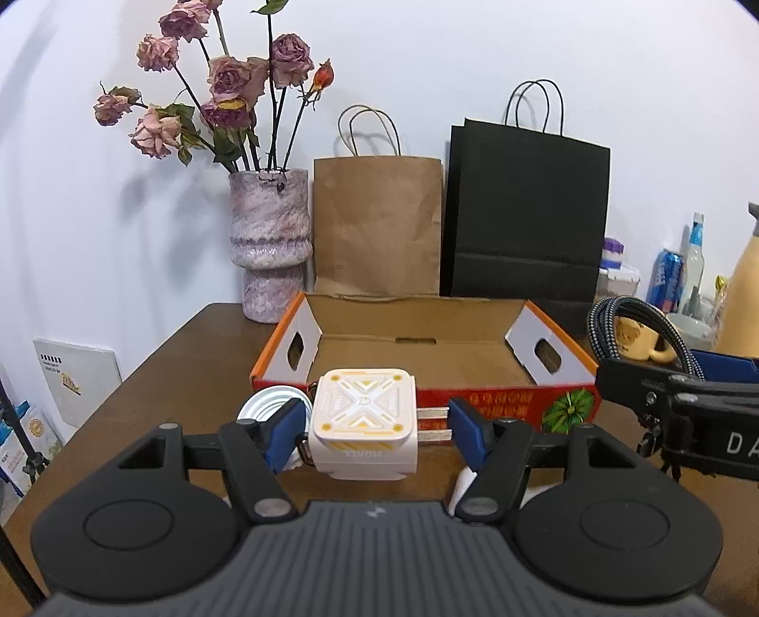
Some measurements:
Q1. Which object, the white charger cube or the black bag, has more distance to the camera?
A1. the black bag

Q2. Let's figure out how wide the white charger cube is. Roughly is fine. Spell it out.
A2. four centimetres

